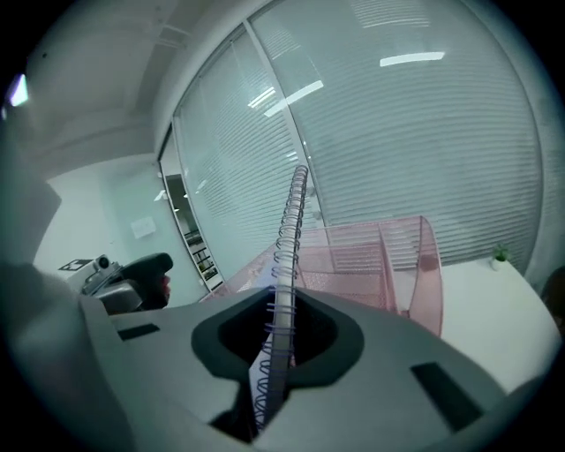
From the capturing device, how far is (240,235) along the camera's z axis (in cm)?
86.2

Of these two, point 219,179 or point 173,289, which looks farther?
point 173,289

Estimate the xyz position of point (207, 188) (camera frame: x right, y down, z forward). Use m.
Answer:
(-0.587, -0.269, 0.926)

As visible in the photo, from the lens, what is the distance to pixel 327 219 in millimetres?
526

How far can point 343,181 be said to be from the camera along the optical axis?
451mm

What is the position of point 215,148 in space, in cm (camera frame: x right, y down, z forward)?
(-44.3, -49.2, 75.4)

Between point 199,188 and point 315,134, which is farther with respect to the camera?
point 199,188

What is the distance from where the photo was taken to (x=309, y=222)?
1.864 feet

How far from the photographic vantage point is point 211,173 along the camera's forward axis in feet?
2.781

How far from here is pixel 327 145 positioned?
438 mm

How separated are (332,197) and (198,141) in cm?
106.7

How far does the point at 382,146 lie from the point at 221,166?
2.796 feet

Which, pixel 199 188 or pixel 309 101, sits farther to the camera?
pixel 199 188

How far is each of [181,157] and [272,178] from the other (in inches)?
43.75

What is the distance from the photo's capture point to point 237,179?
2.379ft

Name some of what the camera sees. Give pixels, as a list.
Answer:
- spiral binding [290, 230]
- pink mesh desk organizer [388, 260]

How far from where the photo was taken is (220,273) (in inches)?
48.49

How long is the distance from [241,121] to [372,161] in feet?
2.161
